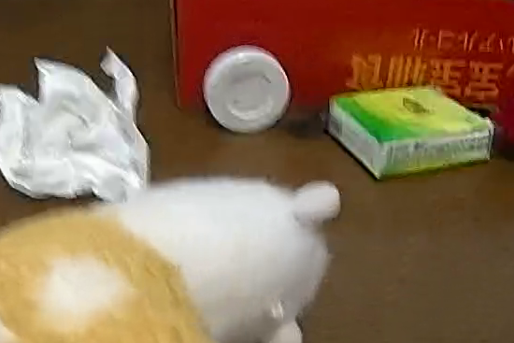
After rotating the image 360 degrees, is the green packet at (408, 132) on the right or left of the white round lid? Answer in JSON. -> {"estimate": "right"}
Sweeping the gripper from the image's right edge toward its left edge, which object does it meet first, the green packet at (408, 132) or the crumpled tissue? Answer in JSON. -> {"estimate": "the green packet"}
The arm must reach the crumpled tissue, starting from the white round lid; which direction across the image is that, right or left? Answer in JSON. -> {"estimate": "left"}
